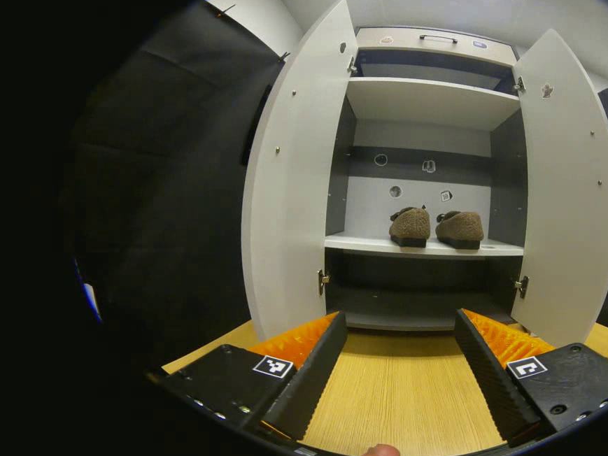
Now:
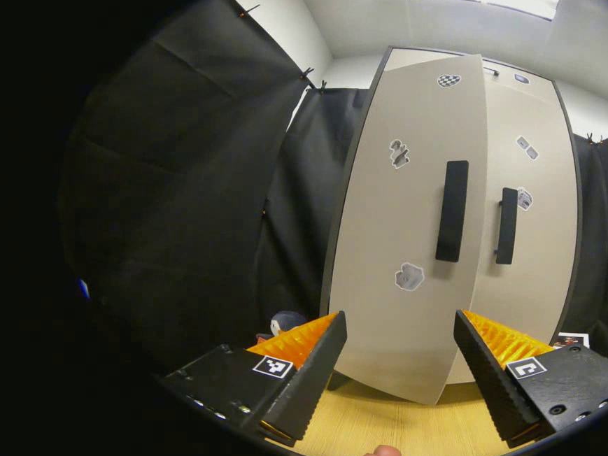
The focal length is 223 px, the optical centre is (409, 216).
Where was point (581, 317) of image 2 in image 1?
hidden
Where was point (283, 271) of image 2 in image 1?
hidden
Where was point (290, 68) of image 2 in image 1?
[266, 54]
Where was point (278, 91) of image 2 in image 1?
[257, 76]
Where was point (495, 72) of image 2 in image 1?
[453, 40]
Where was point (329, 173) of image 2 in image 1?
hidden
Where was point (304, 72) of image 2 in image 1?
[281, 56]
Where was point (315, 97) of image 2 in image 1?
hidden
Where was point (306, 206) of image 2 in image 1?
hidden
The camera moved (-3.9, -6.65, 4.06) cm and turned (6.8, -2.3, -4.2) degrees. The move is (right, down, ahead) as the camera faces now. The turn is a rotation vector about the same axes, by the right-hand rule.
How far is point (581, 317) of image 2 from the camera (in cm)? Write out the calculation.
Match in image 1: hidden, so can't triangulate
Depth by eye ≈ 89.1 cm
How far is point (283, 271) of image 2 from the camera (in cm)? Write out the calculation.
Match in image 1: hidden, so can't triangulate
Depth by eye ≈ 82.7 cm
